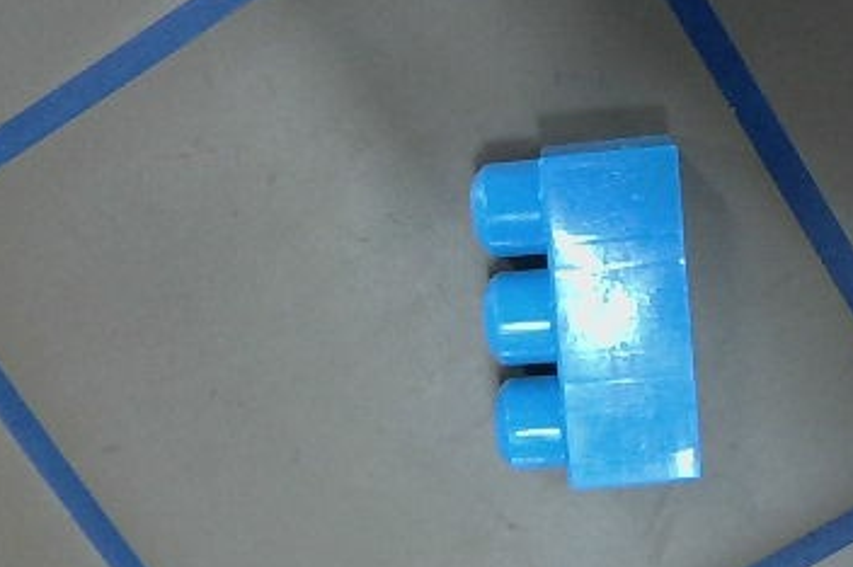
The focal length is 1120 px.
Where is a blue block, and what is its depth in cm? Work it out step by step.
Position in the image: (594, 207)
Opposite edges: (572, 146), (598, 486)
Apparent size = sqrt((598 - 572)^2 + (486 - 146)^2) = 341 px
Actual size: about 8.8 cm
Depth = focal length * actual size / apparent size = 1120 * 8.8 / 341 = 28.9 cm
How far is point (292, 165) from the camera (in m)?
0.296
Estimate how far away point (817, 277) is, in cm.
29.9
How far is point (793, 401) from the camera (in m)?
0.305
